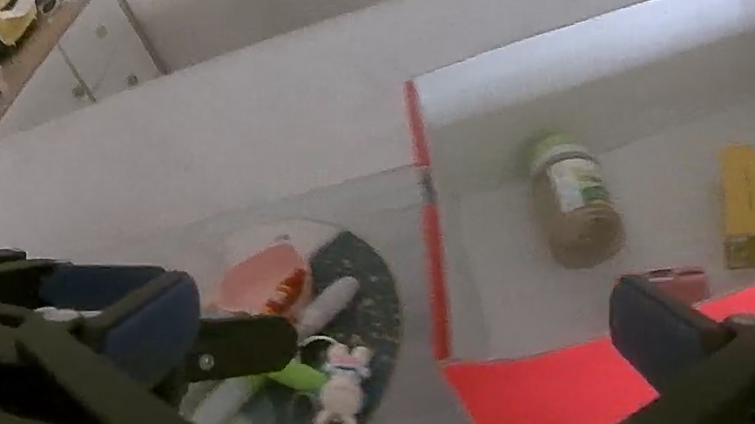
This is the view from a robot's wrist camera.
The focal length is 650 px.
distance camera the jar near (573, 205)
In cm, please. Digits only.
36.3
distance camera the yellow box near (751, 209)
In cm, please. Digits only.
32.7
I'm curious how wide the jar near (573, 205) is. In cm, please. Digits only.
4.5
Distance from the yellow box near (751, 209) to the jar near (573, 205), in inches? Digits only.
4.1
